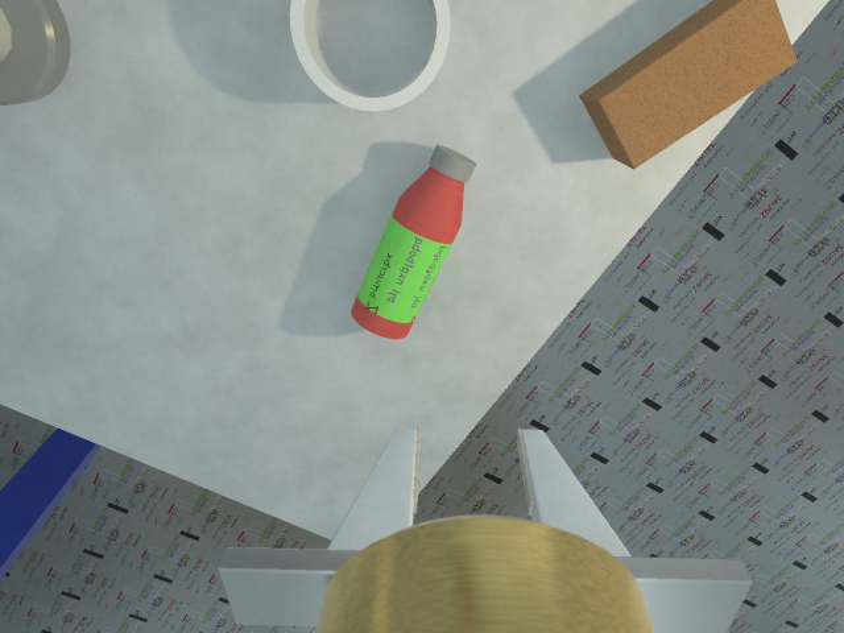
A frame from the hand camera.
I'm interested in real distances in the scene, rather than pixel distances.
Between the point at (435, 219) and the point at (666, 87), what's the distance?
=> ~16.4 cm
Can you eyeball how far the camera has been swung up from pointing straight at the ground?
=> ~26 degrees
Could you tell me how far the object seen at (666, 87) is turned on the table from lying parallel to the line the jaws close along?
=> ~35 degrees
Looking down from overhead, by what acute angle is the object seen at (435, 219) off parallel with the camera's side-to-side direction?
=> ~66 degrees
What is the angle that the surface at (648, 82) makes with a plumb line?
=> ~90 degrees
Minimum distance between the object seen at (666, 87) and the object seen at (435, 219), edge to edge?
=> ~8.3 cm
